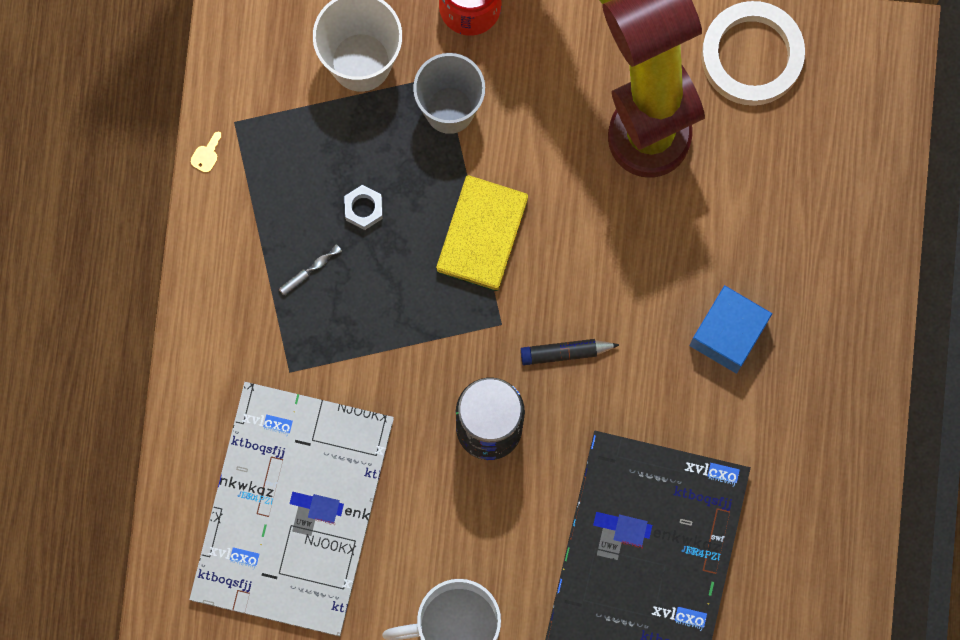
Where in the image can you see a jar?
(489, 418)

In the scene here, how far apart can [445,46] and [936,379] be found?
2.121 ft

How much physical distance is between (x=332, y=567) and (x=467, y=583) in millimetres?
161

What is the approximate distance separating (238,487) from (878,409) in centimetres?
67.1

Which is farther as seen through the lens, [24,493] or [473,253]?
[24,493]

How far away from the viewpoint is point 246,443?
3.26 m

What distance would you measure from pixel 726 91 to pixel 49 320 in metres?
1.08

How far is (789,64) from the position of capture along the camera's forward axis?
3319 mm

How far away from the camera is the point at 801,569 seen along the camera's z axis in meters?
3.26

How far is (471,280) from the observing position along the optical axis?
328.4cm

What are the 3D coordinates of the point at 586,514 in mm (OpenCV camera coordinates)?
(110, 200, 3245)

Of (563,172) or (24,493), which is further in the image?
(24,493)

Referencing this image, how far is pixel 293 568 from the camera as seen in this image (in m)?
3.24

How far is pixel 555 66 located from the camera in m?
3.34

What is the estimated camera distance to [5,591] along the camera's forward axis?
12.911 ft

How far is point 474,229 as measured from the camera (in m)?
3.29

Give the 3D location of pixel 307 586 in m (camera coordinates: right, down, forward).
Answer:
(-0.177, 0.274, 3.241)
